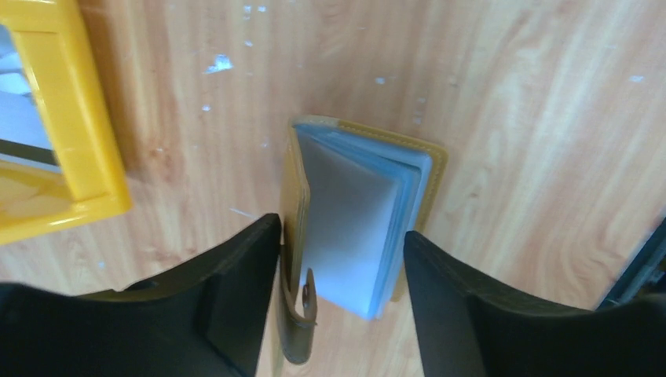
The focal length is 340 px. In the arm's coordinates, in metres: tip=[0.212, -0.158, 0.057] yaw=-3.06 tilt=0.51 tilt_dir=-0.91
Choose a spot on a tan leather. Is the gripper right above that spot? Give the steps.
Tan leather: pixel (297, 325)
Where the gripper would land: (344, 222)
Gap right in the image ~ -0.003 m
Gap up in the image ~ -0.018 m
Image right, in the arm's axes = (cos(yaw), sin(yaw)) = (cos(-3.06), sin(-3.06)) = (-0.997, -0.082)
Image up, in the arm's axes = (-sin(yaw), cos(yaw)) = (0.082, -0.997)
Move = gap right * image right + gap up * image up = -0.003 * (-0.997, -0.082) + (-0.018) * (0.082, -0.997) = (0.002, 0.018) m
New position = tip + move = (0.212, -0.158) + (0.002, 0.018) = (0.214, -0.140) m
Distance to move = sqrt(0.002**2 + 0.018**2) = 0.018 m
Lined up (within 0.02 m)? 0.018 < 0.02, so yes
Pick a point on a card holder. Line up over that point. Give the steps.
Card holder: pixel (361, 176)
Where the gripper would land: (344, 222)
Gap right in the image ~ 0.007 m
Gap up in the image ~ 0.024 m
Image right, in the arm's axes = (cos(yaw), sin(yaw)) = (cos(-3.06), sin(-3.06)) = (-0.997, -0.082)
Image up, in the arm's axes = (-sin(yaw), cos(yaw)) = (0.082, -0.997)
Move = gap right * image right + gap up * image up = 0.007 * (-0.997, -0.082) + 0.024 * (0.082, -0.997) = (-0.005, -0.025) m
New position = tip + move = (0.212, -0.158) + (-0.005, -0.025) = (0.207, -0.183) m
Distance to move = sqrt((-0.005)**2 + (-0.025)**2) = 0.025 m
Already lined up (within 0.02 m)? 0.025 >= 0.02, so no
